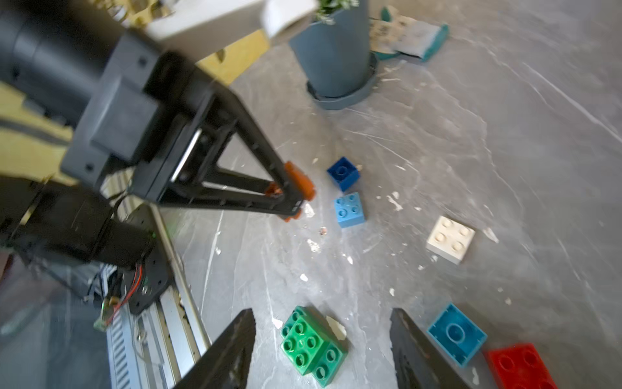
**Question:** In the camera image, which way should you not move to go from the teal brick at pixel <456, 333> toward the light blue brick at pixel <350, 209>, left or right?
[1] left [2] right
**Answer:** 2

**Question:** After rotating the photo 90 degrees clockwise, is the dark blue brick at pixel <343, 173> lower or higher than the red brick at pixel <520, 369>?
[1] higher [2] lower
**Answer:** 1

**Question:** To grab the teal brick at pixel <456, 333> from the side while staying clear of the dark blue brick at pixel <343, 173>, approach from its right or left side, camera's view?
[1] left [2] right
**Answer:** 2

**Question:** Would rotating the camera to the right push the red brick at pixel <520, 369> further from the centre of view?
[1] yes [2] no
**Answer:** 2

